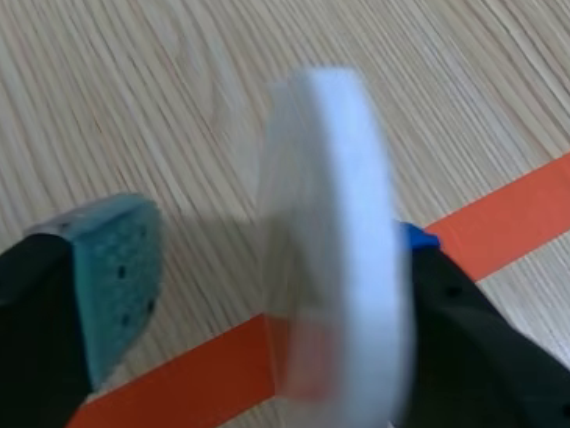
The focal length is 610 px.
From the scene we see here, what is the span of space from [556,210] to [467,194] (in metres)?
0.03

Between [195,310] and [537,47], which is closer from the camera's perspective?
[195,310]

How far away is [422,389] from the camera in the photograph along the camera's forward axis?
3.76 inches

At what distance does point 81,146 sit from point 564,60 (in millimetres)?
152

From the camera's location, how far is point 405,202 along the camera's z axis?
174mm

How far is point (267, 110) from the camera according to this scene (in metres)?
0.18

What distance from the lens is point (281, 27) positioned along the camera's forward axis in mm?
191

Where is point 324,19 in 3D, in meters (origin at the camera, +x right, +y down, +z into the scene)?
(0.012, -0.062, 0.193)

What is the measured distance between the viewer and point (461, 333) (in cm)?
8.3

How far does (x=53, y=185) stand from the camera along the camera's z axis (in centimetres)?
16.9

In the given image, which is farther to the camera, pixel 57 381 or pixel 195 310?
pixel 195 310

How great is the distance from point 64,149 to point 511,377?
140mm

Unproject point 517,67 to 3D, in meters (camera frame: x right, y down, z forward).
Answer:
(0.074, -0.046, 0.191)

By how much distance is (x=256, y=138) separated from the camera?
17.7cm

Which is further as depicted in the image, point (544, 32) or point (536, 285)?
point (544, 32)

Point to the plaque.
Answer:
(328, 271)

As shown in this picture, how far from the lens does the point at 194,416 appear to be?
5.97 inches

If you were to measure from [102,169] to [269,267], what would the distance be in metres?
0.06
